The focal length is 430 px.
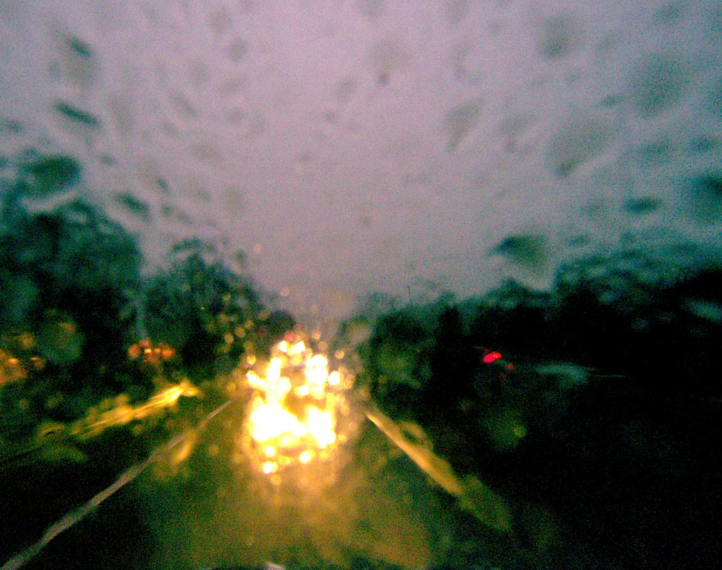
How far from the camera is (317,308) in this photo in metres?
43.1

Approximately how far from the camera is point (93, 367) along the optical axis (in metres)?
8.12

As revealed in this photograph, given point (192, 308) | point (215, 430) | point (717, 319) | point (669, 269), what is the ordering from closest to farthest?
point (215, 430) → point (669, 269) → point (717, 319) → point (192, 308)

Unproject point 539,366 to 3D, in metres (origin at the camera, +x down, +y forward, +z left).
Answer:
(5.10, 27.80, -10.32)

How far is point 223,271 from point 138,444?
1765 centimetres

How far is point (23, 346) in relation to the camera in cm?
837

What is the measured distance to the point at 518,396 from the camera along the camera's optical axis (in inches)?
598

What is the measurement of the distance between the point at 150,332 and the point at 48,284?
13.5m

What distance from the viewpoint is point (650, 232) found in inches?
524

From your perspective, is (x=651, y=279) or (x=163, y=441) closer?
(x=163, y=441)

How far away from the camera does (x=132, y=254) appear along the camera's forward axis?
10.5 metres

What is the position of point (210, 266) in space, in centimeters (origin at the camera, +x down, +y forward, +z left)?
(-102, 2181, 809)

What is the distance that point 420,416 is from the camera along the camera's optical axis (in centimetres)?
935

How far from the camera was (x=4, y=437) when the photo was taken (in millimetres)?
14809

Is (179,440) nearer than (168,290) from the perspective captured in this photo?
Yes

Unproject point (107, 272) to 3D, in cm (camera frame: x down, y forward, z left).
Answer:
(-36, 940, 608)

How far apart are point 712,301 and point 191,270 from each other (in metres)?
22.1

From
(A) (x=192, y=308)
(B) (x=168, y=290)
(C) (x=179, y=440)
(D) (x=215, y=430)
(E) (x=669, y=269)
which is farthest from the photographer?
(B) (x=168, y=290)

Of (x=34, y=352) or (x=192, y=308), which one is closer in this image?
(x=34, y=352)

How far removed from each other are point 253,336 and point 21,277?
2658cm

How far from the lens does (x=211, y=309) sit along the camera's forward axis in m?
22.3

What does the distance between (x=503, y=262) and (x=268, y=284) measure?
162 ft

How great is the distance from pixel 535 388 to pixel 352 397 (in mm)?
6724
